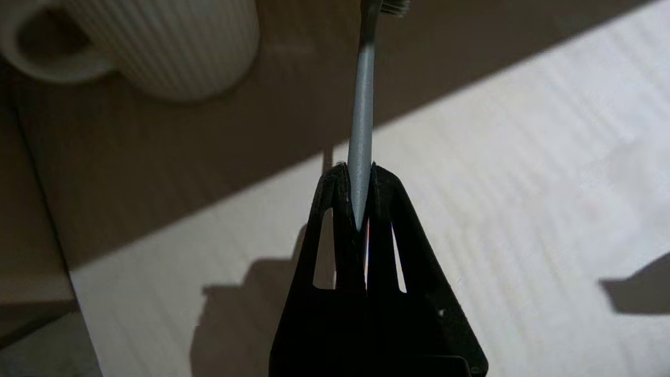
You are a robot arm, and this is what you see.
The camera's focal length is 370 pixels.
Query: Could you figure out which of pixel <440, 86> and pixel <249, 335> is farther away?
Result: pixel <440, 86>
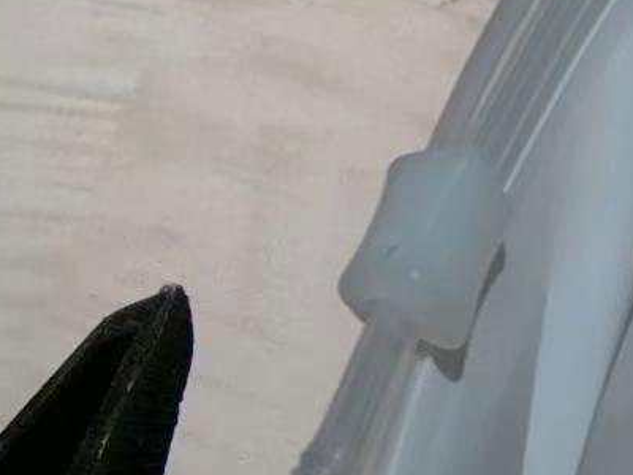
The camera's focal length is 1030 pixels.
Query: Could you figure out which of pixel <225, 334> and pixel <84, 34> is farther away?
Result: pixel <84, 34>
